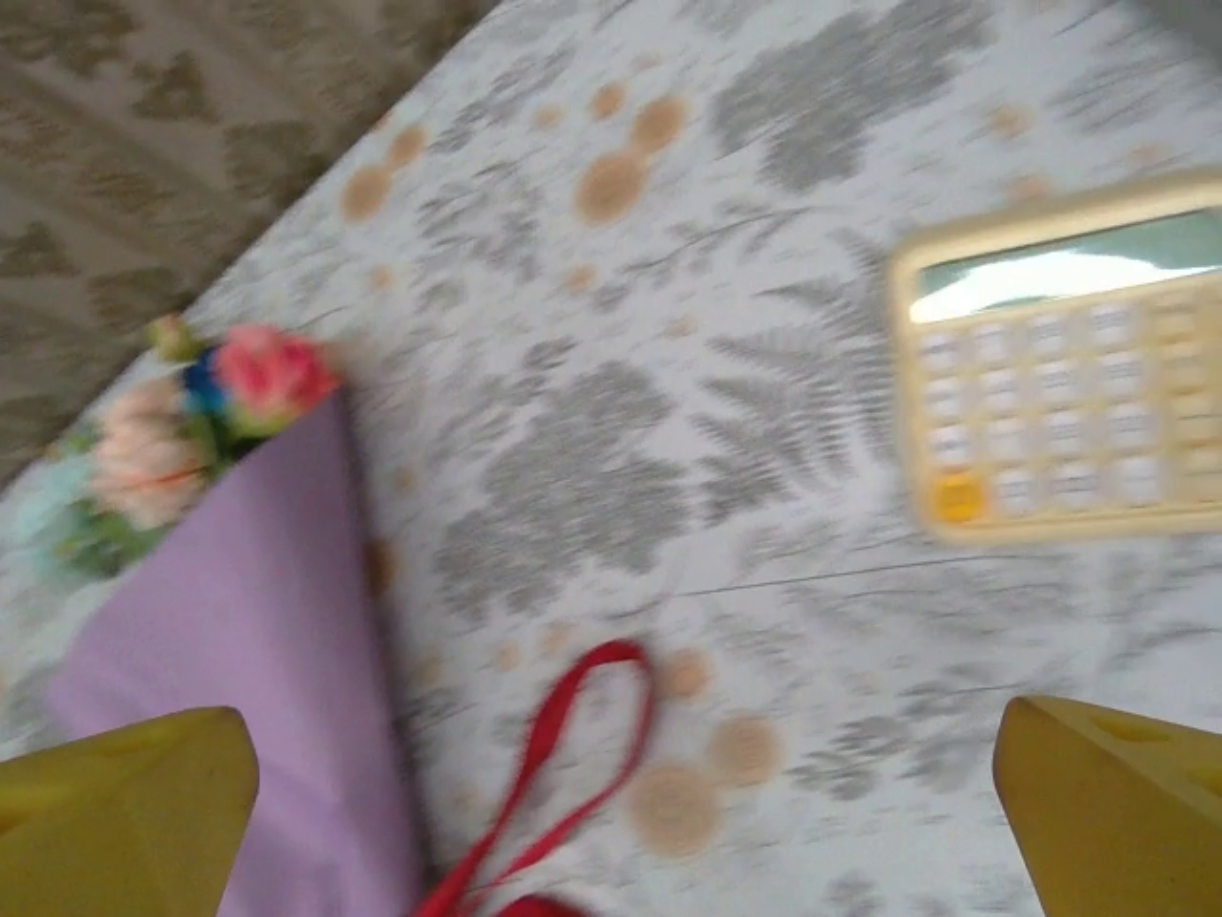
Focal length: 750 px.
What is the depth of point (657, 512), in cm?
34.6
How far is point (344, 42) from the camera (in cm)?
45.1
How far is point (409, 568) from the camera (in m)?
0.400
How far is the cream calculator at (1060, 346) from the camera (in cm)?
28.0
